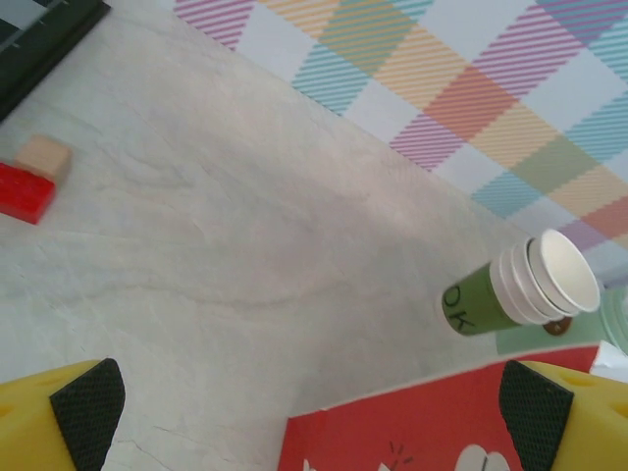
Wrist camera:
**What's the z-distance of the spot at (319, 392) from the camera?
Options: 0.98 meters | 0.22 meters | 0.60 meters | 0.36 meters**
0.36 meters

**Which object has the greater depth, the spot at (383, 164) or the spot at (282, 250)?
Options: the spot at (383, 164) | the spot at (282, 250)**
the spot at (383, 164)

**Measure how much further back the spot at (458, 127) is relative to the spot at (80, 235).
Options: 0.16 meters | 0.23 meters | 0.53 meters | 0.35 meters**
0.23 meters

